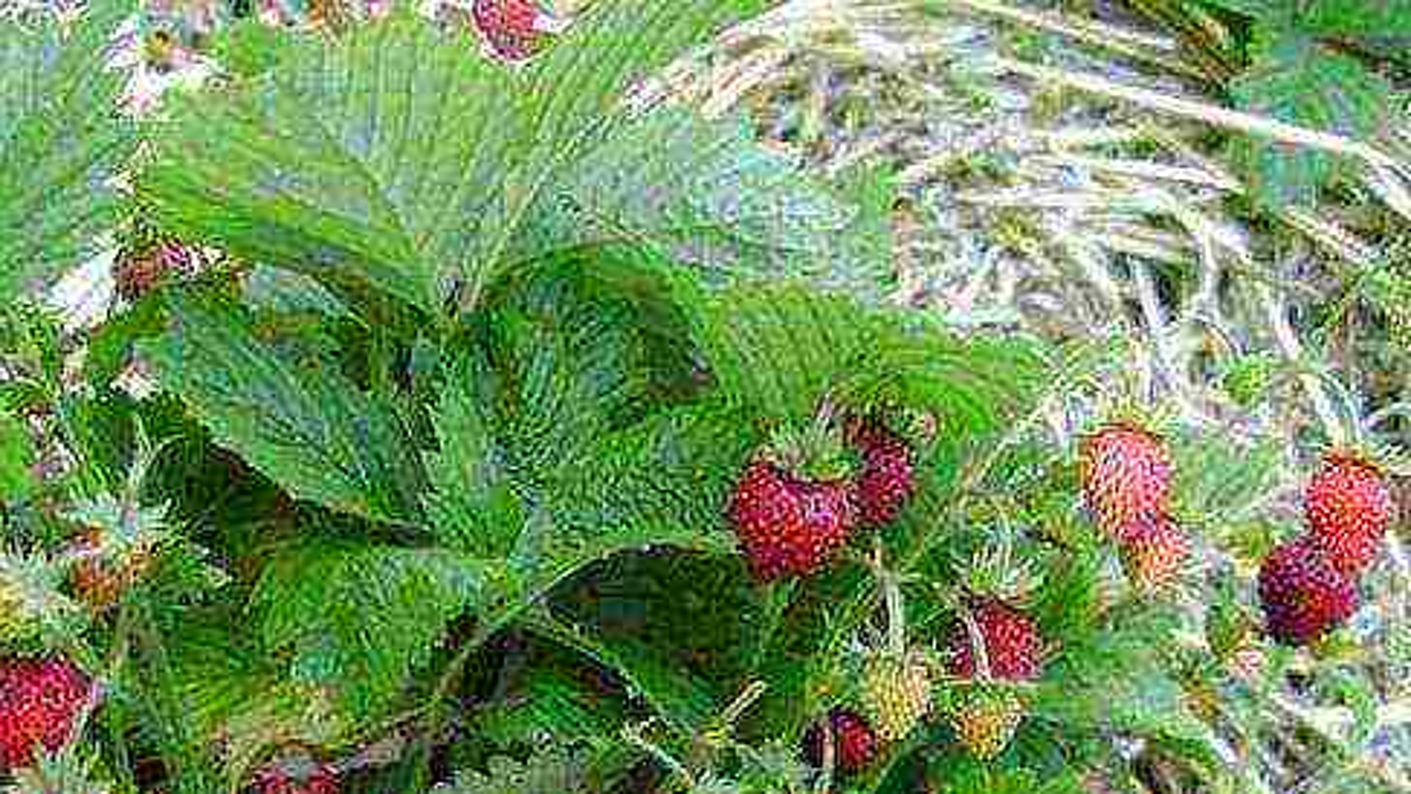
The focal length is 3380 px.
What is the distance between the wild strawberry at [24, 708] and the strawberry cluster at [1328, 552], measured point to point?
Answer:
Approximately 16.7 cm
Give me a length estimate for the strawberry cluster at [1328, 552].
Answer:
Approximately 2.6 cm
Quick one: depth of the strawberry cluster at [1328, 552]?
Answer:
Approximately 43.1 cm
